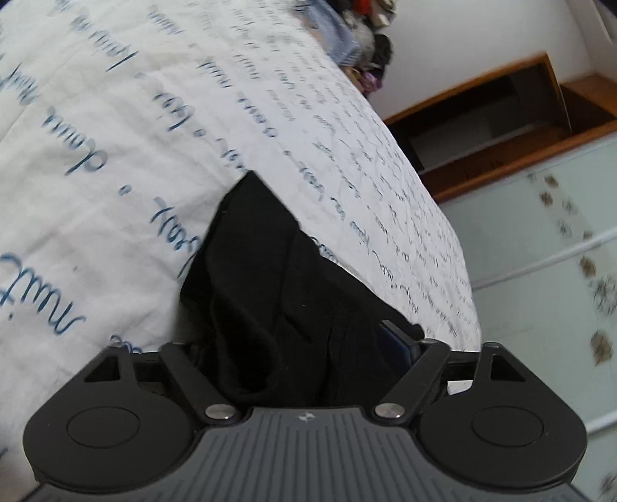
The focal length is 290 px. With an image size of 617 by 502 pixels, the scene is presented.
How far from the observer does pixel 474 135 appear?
3.184 m

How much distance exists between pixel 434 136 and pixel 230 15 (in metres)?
4.116

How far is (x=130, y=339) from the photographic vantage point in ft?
0.325

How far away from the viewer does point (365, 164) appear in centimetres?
40.5

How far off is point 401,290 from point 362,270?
0.338 ft

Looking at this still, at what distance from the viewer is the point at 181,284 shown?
12.6 centimetres

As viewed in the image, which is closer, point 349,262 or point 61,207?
point 61,207

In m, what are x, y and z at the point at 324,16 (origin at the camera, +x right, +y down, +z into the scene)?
(0.070, -0.964, 0.851)

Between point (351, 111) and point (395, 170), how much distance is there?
0.153 metres

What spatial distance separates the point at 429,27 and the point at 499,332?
2438 mm

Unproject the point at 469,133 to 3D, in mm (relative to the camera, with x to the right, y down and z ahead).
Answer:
(2228, -1711, 3253)

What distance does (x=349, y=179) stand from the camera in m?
0.333

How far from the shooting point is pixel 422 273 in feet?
1.517

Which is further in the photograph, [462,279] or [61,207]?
[462,279]

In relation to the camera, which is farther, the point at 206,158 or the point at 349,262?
the point at 349,262

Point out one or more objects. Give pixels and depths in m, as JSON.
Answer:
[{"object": "pants", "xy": [278, 286], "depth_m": 0.160}]

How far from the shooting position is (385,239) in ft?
1.195

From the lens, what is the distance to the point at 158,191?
0.421ft
